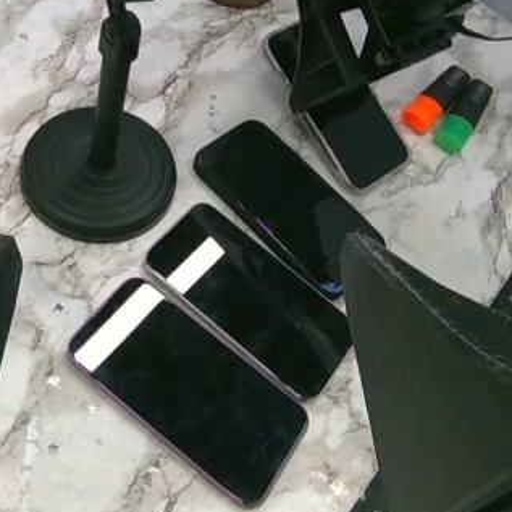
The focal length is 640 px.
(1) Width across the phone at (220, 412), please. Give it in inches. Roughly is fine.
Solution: Around 3 inches, I'd say.
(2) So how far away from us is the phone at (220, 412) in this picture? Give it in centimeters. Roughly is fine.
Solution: Approximately 38 centimeters.
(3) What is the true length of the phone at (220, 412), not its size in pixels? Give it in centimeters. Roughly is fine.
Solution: My estimate is 15 centimeters.
